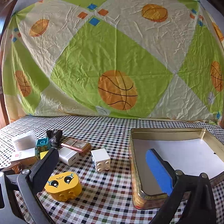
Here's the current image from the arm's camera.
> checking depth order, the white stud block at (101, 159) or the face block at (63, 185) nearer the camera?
the face block
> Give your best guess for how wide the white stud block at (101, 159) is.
3.5 cm
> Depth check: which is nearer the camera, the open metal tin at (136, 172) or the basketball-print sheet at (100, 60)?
the open metal tin
